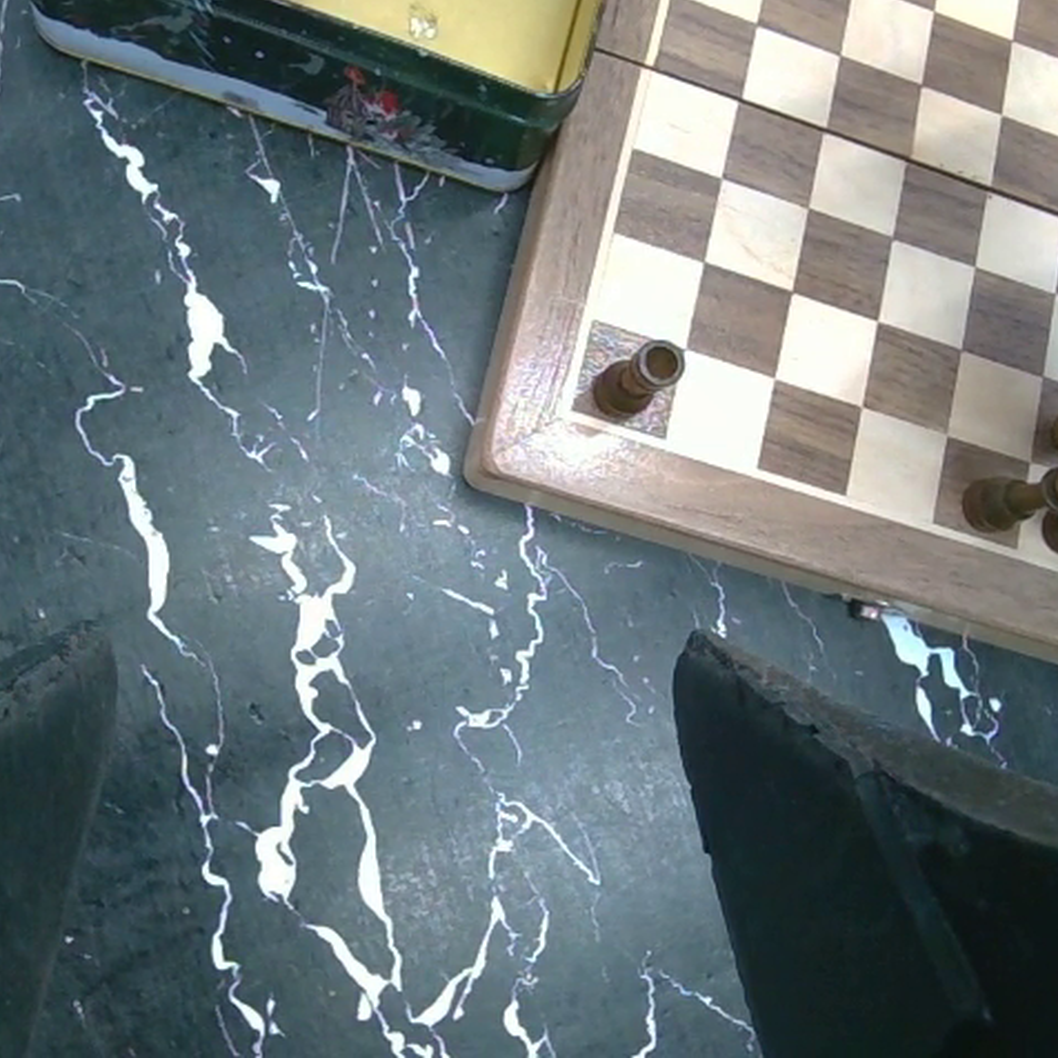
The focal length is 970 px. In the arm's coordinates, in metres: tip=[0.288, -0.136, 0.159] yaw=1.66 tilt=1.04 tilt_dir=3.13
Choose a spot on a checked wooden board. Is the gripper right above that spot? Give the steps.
Checked wooden board: pixel (905, 301)
Where the gripper would land: (318, 668)
Offset right in the picture ≈ 0.187 m
Offset up in the picture ≈ 0.118 m
Picture right, in the arm's axes = (cos(yaw), sin(yaw)) = (cos(1.66), sin(1.66)) = (-0.089, 0.996)
Picture up, in the arm's axes = (-sin(yaw), cos(yaw)) = (-0.996, -0.089)
Move = offset right × picture right + offset up × picture up = 0.187 × (-0.089, 0.996) + 0.118 × (-0.996, -0.089) = (-0.134, 0.176) m
New position = tip + move = (0.288, -0.136) + (-0.134, 0.176) = (0.154, 0.040) m
Length of the move = √((-0.134)² + 0.176²) = 0.221 m
Lined up (within 0.02 m)? 0.221 ≥ 0.02, so no
